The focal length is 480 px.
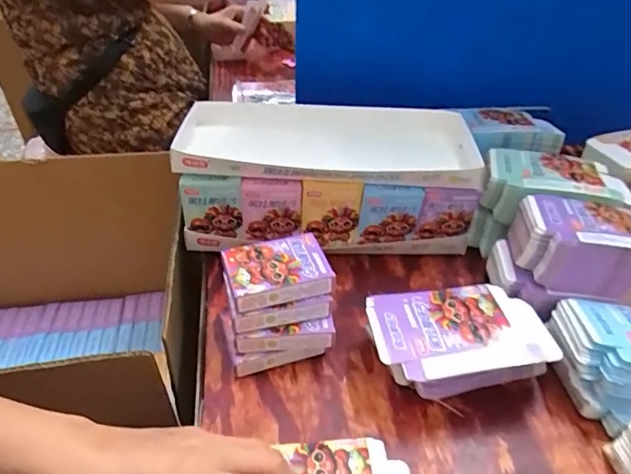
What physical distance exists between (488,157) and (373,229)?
163 millimetres

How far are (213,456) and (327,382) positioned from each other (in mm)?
174

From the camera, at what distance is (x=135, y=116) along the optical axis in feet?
2.920

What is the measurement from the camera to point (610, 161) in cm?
58.4

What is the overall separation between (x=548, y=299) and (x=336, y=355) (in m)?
0.212

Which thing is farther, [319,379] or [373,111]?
[373,111]

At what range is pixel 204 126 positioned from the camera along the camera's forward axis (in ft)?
2.007

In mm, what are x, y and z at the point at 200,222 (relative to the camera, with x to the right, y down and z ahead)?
(-130, -17, 544)

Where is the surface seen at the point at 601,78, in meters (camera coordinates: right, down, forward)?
(0.345, -0.192, 0.582)

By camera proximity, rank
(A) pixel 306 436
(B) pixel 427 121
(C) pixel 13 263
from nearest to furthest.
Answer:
(A) pixel 306 436, (B) pixel 427 121, (C) pixel 13 263

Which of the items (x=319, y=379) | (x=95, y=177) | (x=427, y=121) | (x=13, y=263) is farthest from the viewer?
(x=13, y=263)

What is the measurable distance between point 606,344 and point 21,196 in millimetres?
897

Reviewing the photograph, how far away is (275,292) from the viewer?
0.421m

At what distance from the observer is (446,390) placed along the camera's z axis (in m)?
0.426

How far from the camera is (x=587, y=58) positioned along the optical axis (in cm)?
51.5

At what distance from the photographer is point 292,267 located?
436 millimetres

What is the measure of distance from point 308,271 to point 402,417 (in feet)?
0.502

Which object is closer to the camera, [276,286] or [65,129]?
[276,286]

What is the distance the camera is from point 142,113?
897 mm

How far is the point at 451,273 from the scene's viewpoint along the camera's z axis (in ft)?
1.858

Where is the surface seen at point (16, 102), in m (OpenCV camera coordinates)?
(-0.746, -0.334, 1.201)

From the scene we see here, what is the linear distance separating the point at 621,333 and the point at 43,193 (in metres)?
0.867

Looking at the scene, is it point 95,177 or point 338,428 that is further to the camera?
point 95,177
